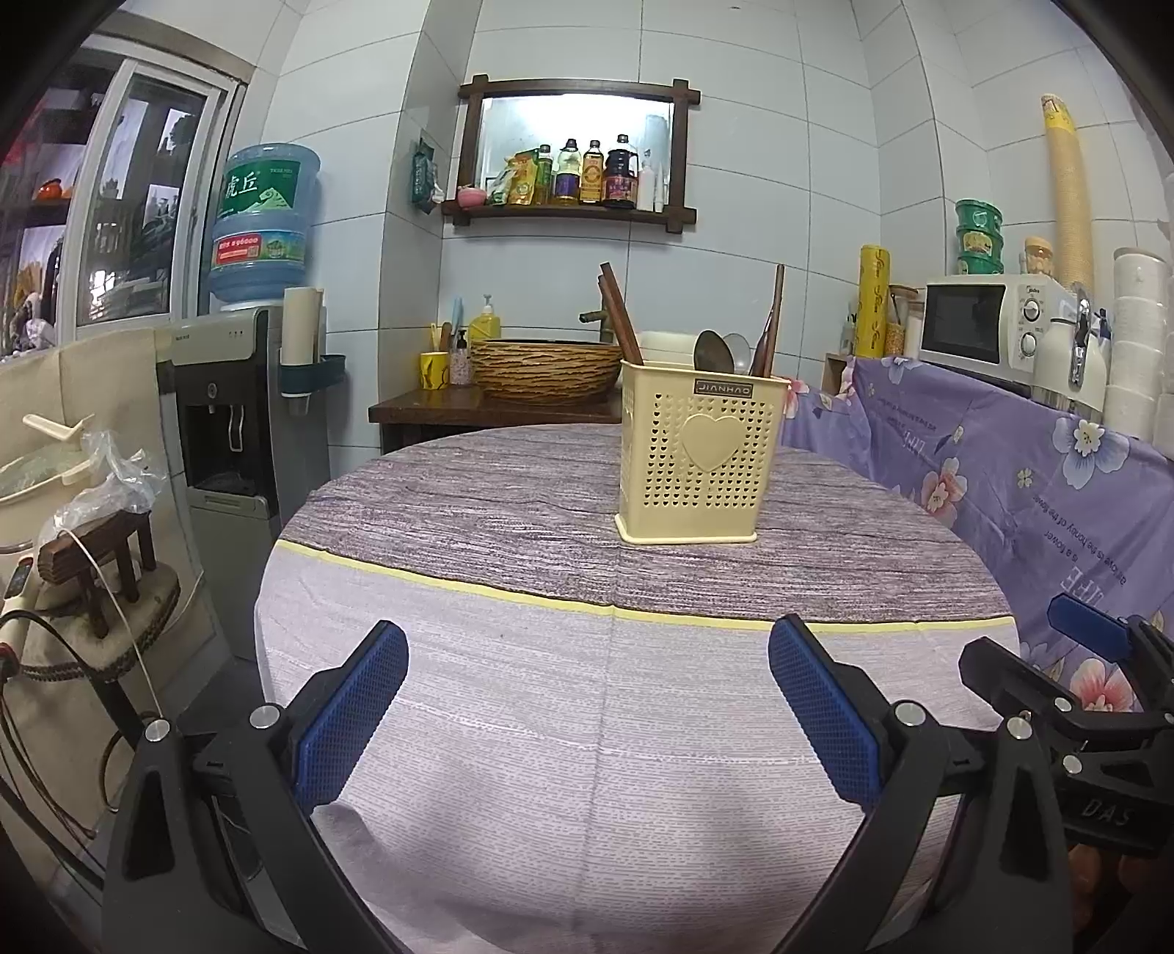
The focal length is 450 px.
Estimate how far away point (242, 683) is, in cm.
90.2
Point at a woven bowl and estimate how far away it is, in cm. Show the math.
Pixel: (547, 367)
Endpoints: (544, 403), (546, 341)
Size in the image = √((546 − 544)² + (403 − 341)²) = 62 px
Physical size ≈ 13.8 cm
Distance from the camera = focal length × physical size ÷ size in the image = 450 × 13.8 ÷ 62 = 100.2 cm
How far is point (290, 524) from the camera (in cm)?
37.5
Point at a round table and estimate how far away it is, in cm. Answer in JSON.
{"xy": [514, 734], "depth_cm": 19.3}
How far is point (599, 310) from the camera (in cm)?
120.5
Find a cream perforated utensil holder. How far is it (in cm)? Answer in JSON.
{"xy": [690, 458], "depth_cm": 36.8}
